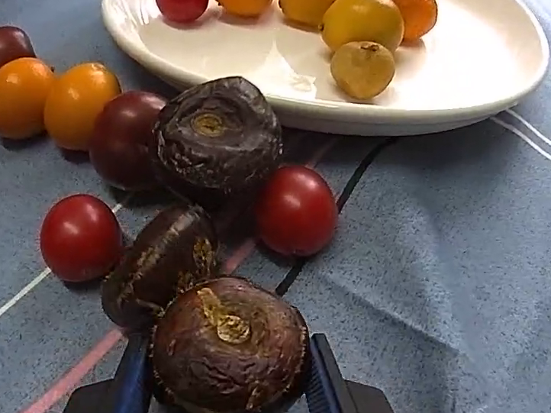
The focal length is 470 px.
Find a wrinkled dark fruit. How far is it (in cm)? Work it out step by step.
Location: (228, 347)
Opposite edges: (151, 356), (305, 356)
Size in the image = 305 - 151 = 154 px
Physical size ≈ 3.7 cm
Depth = focal length · physical size / size in the image = 470 · 3.7 / 154 = 11.3 cm
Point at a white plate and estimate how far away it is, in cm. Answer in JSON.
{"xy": [483, 58], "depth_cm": 22.9}
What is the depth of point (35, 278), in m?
0.160
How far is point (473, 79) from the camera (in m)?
0.216
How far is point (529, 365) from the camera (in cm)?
13.3
